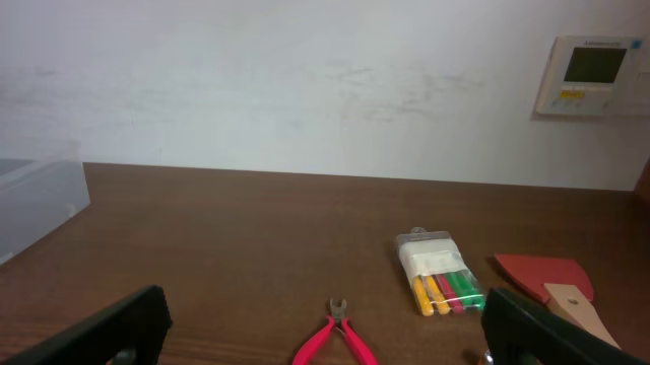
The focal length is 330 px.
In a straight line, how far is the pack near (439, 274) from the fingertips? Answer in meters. 0.287 m
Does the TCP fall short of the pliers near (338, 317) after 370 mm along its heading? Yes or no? no
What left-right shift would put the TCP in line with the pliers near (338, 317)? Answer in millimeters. 15 mm right
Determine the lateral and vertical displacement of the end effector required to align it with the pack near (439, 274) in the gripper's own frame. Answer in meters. 0.122 m right and 0.161 m down
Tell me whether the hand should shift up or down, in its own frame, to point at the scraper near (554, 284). down
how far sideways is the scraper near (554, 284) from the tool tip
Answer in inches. 9.9 in right
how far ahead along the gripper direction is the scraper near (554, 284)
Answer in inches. 8.2 in
